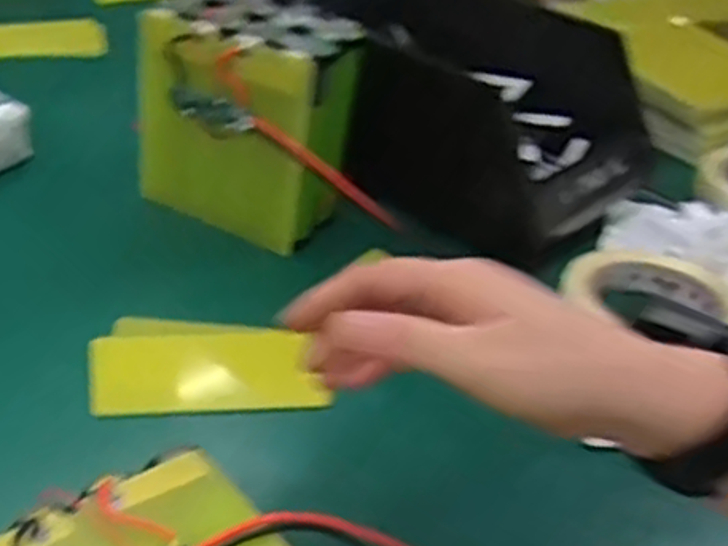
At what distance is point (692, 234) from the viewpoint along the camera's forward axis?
2.411 feet

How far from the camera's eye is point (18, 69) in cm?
87.6

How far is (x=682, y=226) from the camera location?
747 millimetres

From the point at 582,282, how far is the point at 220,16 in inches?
11.59

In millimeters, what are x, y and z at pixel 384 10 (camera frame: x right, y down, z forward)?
(10, -207, 816)

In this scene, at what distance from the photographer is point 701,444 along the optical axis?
0.378 metres

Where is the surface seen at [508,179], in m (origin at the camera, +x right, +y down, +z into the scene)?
(0.096, -0.061, 0.704)

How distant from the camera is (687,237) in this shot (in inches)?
28.74

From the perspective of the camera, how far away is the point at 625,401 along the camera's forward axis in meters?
0.366

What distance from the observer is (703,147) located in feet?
2.902

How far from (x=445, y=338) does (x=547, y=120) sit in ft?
1.493

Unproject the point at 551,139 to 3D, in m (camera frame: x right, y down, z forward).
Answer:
(0.137, -0.096, 0.780)

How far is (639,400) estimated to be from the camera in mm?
365

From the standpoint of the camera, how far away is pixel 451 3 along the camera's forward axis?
790 mm
